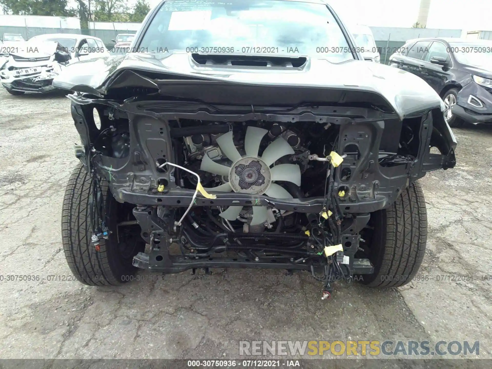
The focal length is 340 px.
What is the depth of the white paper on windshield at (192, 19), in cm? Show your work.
Opposite edges: (169, 21), (210, 20)
Actual size ≈ 33.2 cm
Size in the image = √((210 - 169)² + (21 - 20)²) = 41 px
Depth = focal length × actual size / size in the image = 340 × 33.2 / 41 = 275.3 cm
